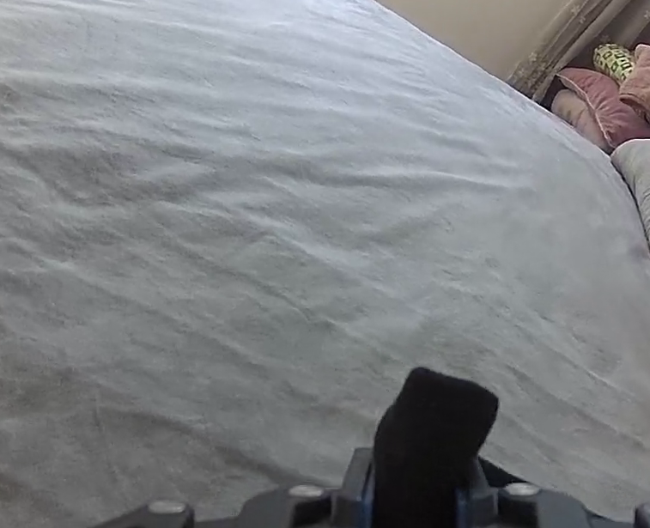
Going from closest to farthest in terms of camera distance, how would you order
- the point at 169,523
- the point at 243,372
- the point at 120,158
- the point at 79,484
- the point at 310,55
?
the point at 169,523 → the point at 79,484 → the point at 243,372 → the point at 120,158 → the point at 310,55

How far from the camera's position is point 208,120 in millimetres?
490

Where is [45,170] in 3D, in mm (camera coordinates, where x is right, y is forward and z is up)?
(-162, 345, 55)

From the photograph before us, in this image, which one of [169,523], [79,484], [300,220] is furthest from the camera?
[300,220]

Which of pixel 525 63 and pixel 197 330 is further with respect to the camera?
pixel 525 63

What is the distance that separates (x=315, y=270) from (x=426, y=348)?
8.7 centimetres

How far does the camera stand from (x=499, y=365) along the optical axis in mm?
434

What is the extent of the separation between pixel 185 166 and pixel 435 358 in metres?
0.208

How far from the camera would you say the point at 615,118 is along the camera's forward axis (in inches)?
68.33

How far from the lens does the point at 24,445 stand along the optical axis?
0.708ft

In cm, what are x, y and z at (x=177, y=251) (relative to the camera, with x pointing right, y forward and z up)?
(-8.3, 35.6, 0.8)

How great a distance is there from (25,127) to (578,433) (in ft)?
1.391

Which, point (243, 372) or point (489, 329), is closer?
point (243, 372)

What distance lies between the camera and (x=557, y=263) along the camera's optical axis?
2.221ft

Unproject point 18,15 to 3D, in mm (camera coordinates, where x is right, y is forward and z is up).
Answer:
(-261, 467, 209)

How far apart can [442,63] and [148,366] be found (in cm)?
107.2

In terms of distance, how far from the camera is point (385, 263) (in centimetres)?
47.2

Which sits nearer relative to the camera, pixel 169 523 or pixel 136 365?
pixel 169 523

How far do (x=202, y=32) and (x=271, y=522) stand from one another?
2.064ft

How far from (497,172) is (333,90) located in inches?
9.68

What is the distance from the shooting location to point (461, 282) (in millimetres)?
504

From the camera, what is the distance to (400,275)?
1.539ft

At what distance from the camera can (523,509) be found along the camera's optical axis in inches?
3.81
